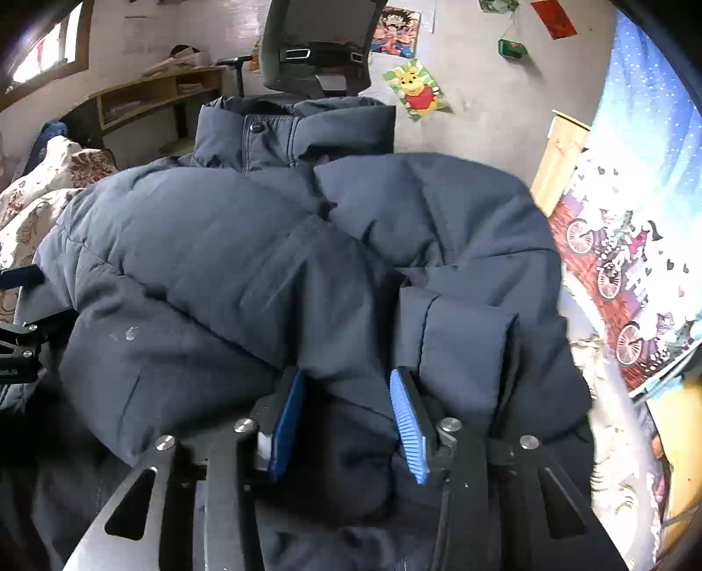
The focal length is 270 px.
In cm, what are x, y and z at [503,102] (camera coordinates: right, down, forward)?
(102.8, -134.5, 117.3)

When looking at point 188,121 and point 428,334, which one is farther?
point 188,121

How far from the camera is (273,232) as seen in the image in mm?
119

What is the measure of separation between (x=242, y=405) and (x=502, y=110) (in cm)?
205.0

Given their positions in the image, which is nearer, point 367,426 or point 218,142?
point 367,426

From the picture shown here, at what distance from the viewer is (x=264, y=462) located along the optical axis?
62 millimetres

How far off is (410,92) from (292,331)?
1.779m

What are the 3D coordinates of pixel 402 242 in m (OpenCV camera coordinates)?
(0.030, -0.035, 0.146)

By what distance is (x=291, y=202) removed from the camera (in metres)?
0.138

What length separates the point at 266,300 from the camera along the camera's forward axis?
0.107 metres

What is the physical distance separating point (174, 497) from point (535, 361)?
0.488ft

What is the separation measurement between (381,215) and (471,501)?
143 mm

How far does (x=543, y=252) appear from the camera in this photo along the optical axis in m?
0.132

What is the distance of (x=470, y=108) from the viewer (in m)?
1.264

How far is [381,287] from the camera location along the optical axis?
4.95 inches

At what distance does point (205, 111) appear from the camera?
222 mm

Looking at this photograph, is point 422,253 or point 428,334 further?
point 422,253
